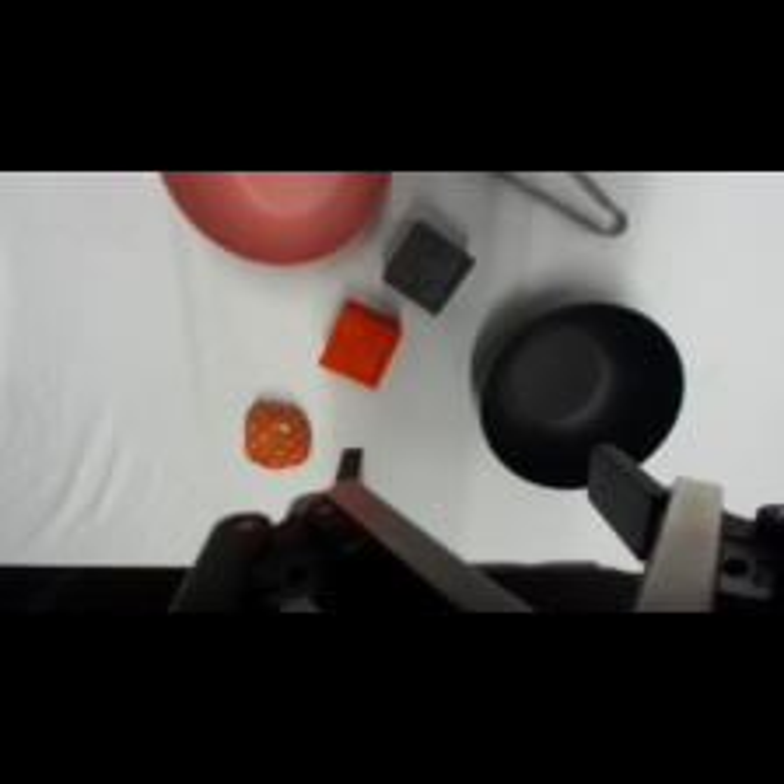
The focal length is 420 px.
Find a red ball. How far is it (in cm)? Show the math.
Pixel: (274, 435)
Edges: (278, 400), (278, 467)
Size in the image = 467 - 400 = 67 px
True size ≈ 6.7 cm
Depth = focal length × true size / size in the image = 420 × 6.7 / 67 = 42.0 cm
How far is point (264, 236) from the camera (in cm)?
35.2
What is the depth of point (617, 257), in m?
0.384
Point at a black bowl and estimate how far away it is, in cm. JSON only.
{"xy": [579, 390], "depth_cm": 42.6}
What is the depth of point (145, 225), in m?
0.376
